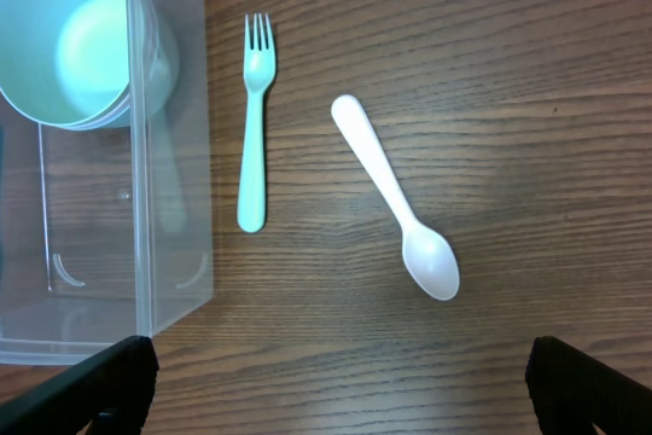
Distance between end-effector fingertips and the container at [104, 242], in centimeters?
30.7
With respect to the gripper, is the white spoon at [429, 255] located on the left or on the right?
right
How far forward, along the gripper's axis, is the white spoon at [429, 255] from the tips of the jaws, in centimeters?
16.1
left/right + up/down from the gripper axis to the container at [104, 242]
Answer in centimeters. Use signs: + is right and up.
[-19.8, -8.6]
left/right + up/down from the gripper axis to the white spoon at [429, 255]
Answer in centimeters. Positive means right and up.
[6.3, -6.5]
